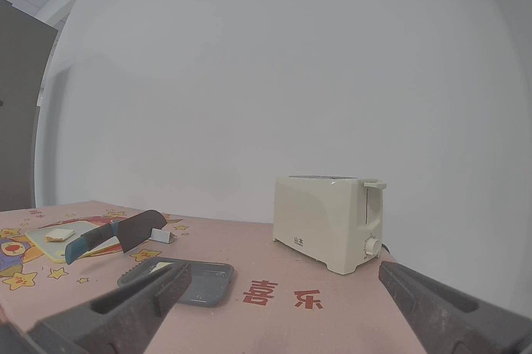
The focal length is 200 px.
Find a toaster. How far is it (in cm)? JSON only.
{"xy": [329, 217], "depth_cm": 33.9}
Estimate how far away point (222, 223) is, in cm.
61.4
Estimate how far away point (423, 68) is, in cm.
61.1
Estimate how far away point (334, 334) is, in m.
0.177
